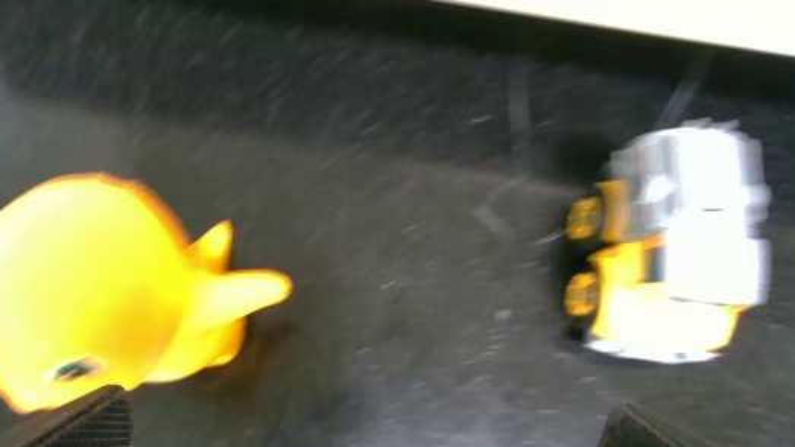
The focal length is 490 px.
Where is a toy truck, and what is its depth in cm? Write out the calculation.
Pixel: (671, 250)
Edge pixels: (668, 128), (668, 362)
Apparent span = 362 − 128 = 234 px
Actual span ≈ 10.9 cm
Depth = focal length × actual span ÷ apparent span = 490 × 10.9 ÷ 234 = 22.8 cm
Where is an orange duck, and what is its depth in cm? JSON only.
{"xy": [95, 310], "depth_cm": 13.2}
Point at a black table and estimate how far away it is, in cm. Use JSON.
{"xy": [397, 137], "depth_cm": 29.4}
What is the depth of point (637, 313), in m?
0.23
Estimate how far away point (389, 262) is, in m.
0.27
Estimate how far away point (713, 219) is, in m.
0.21
